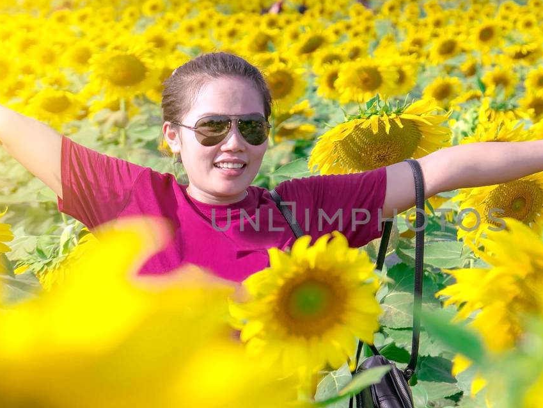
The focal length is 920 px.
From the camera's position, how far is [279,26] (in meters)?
7.44

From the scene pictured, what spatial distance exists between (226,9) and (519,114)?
934cm

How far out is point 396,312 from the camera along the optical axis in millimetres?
2052

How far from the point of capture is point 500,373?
41 cm

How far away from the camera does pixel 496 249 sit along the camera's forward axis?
782 millimetres

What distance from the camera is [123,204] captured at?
198 centimetres

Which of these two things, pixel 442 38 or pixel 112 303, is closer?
pixel 112 303

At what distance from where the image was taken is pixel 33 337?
13.6 inches

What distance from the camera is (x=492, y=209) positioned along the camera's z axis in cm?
200

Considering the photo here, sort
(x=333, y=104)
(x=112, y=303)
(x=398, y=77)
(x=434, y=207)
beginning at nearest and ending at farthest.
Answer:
(x=112, y=303)
(x=434, y=207)
(x=398, y=77)
(x=333, y=104)

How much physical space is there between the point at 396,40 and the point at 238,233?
668 cm

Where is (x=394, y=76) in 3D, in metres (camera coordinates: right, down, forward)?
(0.51, -0.53, 3.82)

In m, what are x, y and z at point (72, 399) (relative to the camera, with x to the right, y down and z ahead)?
(-0.07, 0.07, 0.35)

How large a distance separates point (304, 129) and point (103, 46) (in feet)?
7.92

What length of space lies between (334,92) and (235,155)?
7.43 feet

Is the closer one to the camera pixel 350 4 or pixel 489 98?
pixel 489 98

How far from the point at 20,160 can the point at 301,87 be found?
190 cm

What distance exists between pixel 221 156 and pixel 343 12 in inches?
339

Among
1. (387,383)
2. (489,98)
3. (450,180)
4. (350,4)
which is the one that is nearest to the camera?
(387,383)

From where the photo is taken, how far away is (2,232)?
1873 mm

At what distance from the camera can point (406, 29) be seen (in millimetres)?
7641

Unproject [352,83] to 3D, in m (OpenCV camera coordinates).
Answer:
(0.34, -0.51, 3.88)

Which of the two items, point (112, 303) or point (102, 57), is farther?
point (102, 57)
